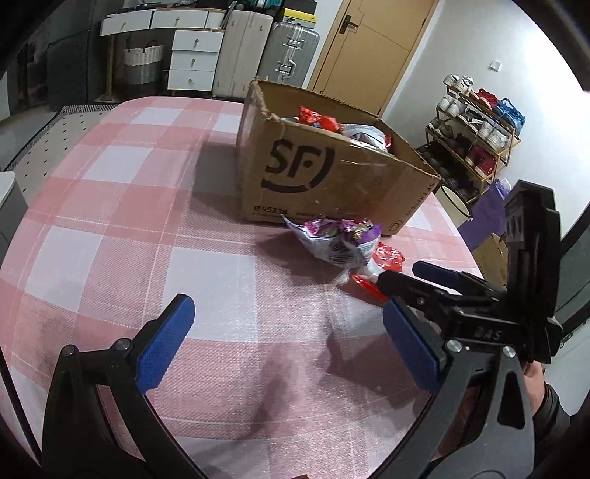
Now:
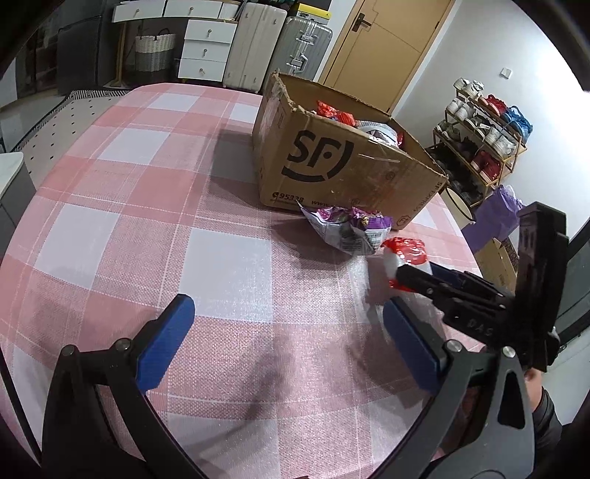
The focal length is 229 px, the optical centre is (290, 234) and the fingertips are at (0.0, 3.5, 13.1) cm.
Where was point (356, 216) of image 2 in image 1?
[347, 229]
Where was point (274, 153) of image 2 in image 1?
[251, 166]
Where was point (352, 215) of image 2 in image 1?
[342, 229]
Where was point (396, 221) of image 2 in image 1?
[388, 227]
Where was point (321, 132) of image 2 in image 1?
[299, 140]
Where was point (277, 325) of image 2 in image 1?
[263, 345]
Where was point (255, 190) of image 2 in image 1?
[237, 203]
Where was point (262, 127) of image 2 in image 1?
[243, 138]
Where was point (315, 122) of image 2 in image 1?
[291, 129]
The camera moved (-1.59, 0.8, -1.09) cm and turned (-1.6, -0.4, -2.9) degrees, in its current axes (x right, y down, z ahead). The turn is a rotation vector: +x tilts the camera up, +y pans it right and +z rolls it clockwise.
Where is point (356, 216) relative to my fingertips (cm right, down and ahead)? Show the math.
Same point in image 1: (347, 229)
Lens distortion: too large to triangulate
Depth ≈ 22.4 cm
Right of the camera ≈ 6.7 cm
Down from the camera ≈ -1.9 cm
Offset = (right, down, depth) - fingertips = (6.7, -1.9, 22.4) - (0.0, 3.5, 13.1) = (6.7, -5.4, 9.3) cm
If I closed now, would that point be between the fingertips? no
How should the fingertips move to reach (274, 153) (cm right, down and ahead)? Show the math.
Same point in image 1: (251, 166)
Lens distortion: small
Without the rotation = (251, 166) rotated by (1.6, 0.4, 2.9) degrees = (256, 157)
Parallax in x = 256 - 274 = -18 px
Pixels from centre = 256 - 290 = -34 px
Depth = (focal length × move right - pixels from centre × move ahead) / parallax = (229 × (-1.59) - (-34) × (-1.09)) / (-18) = (-364.11 - 37.06) / (-18) = -401.17 / (-18) = 22.3 cm
Right of the camera ≈ -1.6 cm
Down from the camera ≈ -8.3 cm
Offset = (right, down, depth) - fingertips = (-1.6, -8.3, 22.3) - (0.0, 3.5, 13.1) = (-1.6, -11.8, 9.2) cm
If I closed now, would that point be between the fingertips? no
